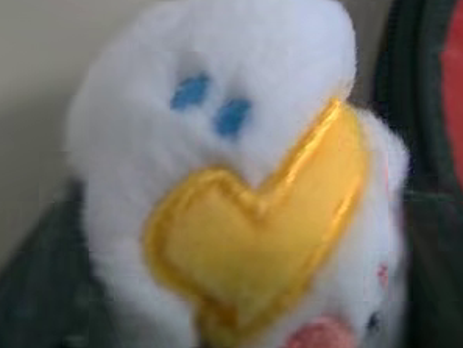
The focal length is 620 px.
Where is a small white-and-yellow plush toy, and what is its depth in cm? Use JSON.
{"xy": [236, 206], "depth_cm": 6.9}
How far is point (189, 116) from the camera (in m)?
0.073
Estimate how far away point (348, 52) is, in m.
0.082
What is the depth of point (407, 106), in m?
0.115
